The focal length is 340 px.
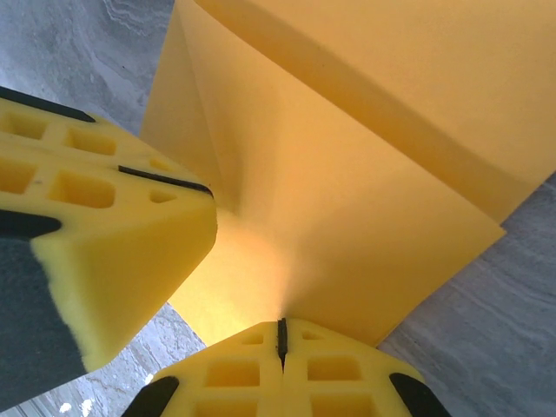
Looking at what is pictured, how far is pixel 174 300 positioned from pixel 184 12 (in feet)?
0.298

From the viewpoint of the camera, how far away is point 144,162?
7.8 centimetres

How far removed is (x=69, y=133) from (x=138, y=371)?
11.3cm

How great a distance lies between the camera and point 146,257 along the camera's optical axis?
6.5 cm

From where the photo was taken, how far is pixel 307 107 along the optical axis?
75 millimetres

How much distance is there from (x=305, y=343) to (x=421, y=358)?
0.026 metres

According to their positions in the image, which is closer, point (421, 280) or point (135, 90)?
point (421, 280)

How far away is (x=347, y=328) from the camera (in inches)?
3.24

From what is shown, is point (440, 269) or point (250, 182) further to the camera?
point (250, 182)

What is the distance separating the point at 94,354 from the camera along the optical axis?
65mm

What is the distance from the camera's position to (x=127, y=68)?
10.8cm

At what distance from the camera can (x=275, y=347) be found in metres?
0.075

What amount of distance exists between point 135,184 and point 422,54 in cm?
6.1

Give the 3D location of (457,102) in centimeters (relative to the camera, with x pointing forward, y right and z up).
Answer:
(6.1, 3.2, 1.9)

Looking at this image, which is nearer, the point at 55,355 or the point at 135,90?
the point at 55,355

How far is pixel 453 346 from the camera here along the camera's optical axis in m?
0.070

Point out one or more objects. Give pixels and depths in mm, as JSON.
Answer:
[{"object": "marble table", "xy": [78, 43], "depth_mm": 119}, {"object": "creased orange paper", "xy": [365, 165], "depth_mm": 70}]

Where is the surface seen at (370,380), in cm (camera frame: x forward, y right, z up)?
(6.1, 1.7, -3.1)
